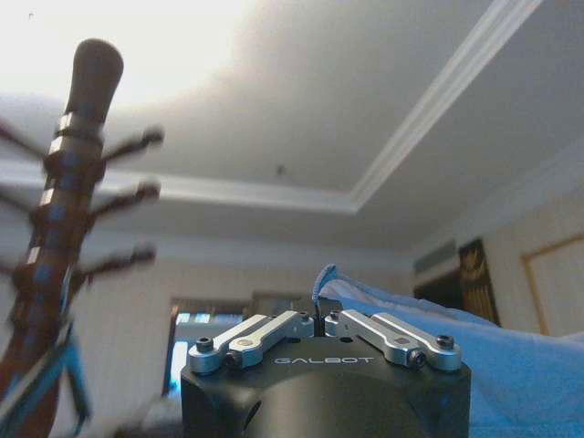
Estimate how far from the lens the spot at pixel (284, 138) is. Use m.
2.31 m.
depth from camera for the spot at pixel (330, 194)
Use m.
3.00 m.
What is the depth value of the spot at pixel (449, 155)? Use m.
2.32 m.
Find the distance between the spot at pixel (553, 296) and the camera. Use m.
2.29 m.
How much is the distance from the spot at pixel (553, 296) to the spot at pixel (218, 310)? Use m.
2.65 m.
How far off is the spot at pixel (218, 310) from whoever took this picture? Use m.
3.40 m.
